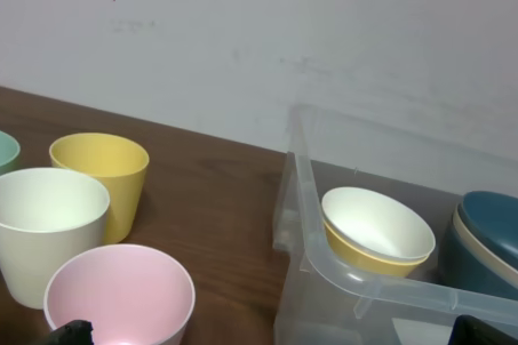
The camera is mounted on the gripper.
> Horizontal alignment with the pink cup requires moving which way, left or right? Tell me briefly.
Relative to the end effector, the pink cup falls on the left.
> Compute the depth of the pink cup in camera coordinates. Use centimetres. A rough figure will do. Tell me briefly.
The pink cup is at a depth of 24 centimeters.
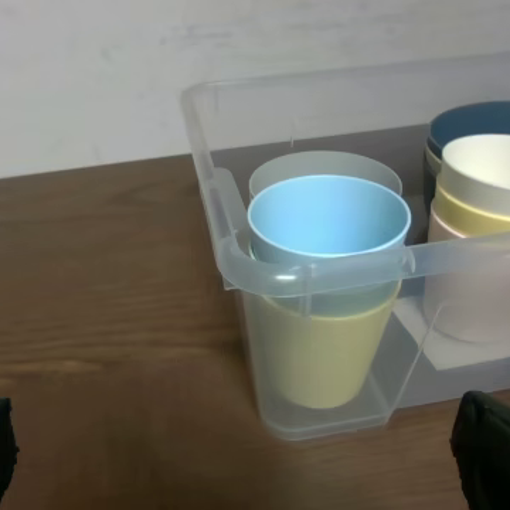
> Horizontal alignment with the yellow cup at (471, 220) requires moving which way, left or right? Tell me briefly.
Relative to the end effector, the yellow cup at (471, 220) falls on the right.
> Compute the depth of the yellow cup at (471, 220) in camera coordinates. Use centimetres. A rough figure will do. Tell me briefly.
The yellow cup at (471, 220) is at a depth of 25 centimeters.
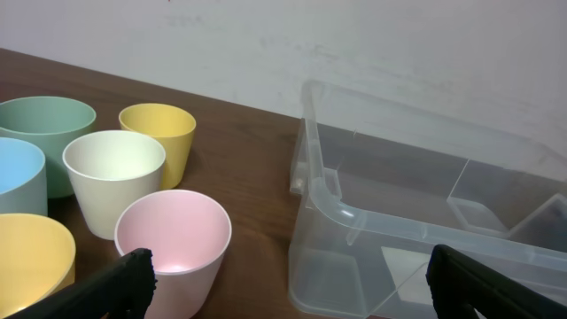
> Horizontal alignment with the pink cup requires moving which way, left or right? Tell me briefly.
Relative to the end effector, the pink cup falls on the left.
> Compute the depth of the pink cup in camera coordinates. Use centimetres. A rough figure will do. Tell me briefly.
The pink cup is at a depth of 24 centimeters.
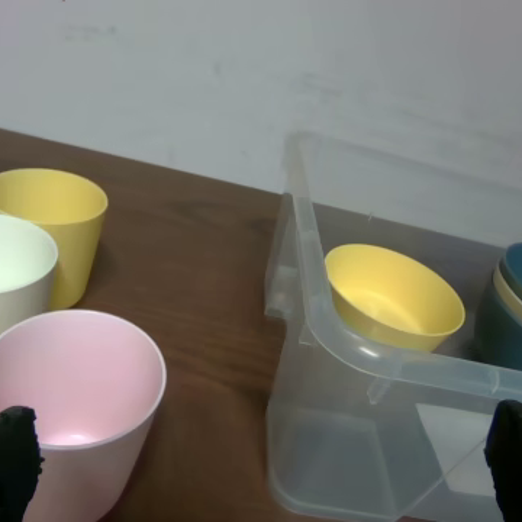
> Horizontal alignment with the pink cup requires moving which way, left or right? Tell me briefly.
Relative to the end effector, the pink cup falls on the left.
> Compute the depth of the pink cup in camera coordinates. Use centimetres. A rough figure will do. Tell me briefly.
The pink cup is at a depth of 24 centimeters.
